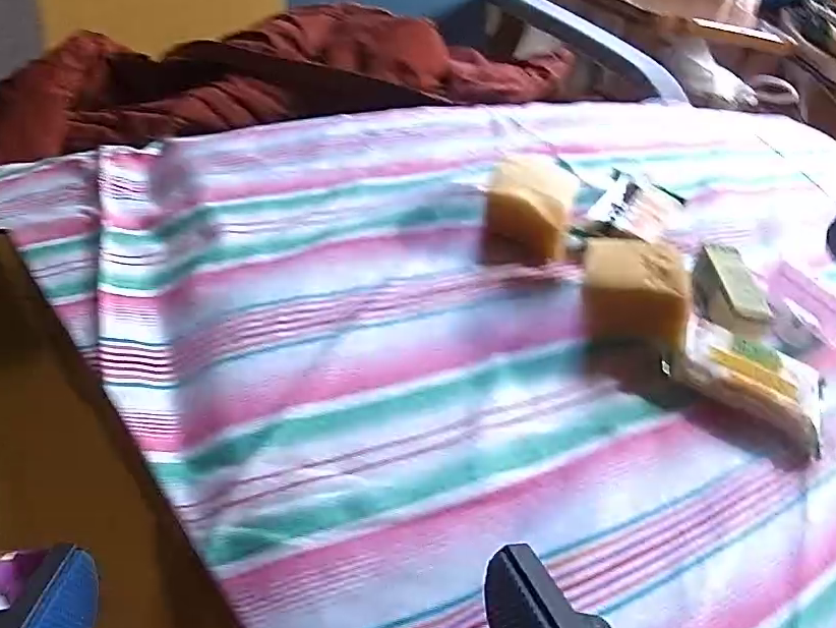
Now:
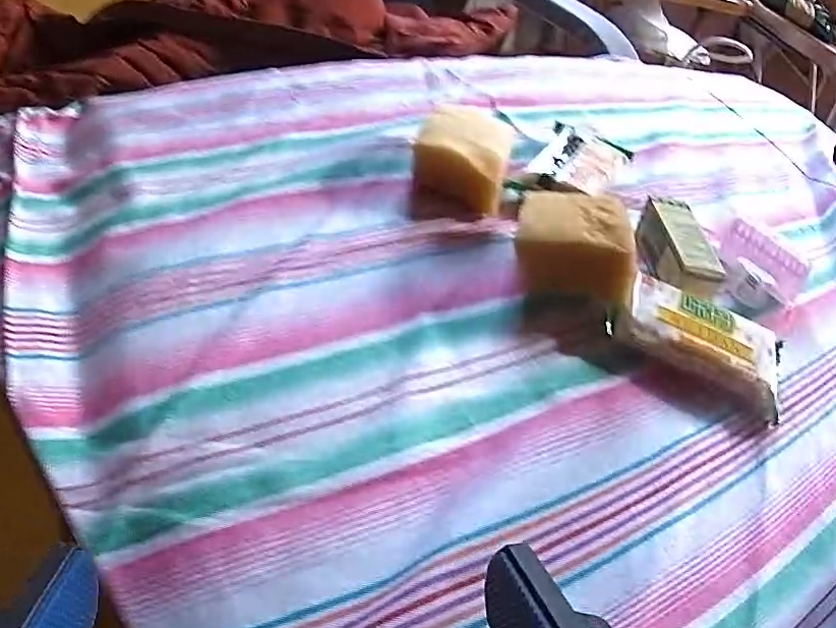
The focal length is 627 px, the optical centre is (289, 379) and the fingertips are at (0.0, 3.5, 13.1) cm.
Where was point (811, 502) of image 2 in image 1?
out of view
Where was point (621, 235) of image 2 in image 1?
[678, 280]
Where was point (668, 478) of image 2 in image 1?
[719, 507]
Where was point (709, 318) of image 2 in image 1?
[757, 357]
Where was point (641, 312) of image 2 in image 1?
[694, 353]
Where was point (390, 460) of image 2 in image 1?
[469, 488]
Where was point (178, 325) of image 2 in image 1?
[270, 359]
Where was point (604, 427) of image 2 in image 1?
[661, 460]
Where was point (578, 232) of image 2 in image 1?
[638, 279]
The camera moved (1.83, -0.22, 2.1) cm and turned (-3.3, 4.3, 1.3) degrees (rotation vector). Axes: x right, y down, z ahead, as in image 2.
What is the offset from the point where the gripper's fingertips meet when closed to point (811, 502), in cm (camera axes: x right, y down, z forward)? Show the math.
In image 1: out of view, so can't triangulate
Depth: about 22.0 cm
Right of the camera: about 25.2 cm
Down from the camera: about 5.9 cm
From the fingertips = (right, down, depth) - fingertips = (25.2, 5.9, 22.0) - (0.0, 3.5, 13.1) = (25.2, 2.4, 8.9) cm
Would closing now pinch that exact spot? no
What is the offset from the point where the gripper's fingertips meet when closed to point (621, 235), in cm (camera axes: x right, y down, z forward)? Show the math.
In image 1: (678, 280)
Lens distortion: too large to triangulate
Depth: about 27.1 cm
Right of the camera: about 16.3 cm
Down from the camera: about -7.0 cm
From the fingertips = (right, down, depth) - fingertips = (16.3, -7.0, 27.1) - (0.0, 3.5, 13.1) = (16.3, -10.5, 14.0) cm
Would closing now pinch that exact spot? no
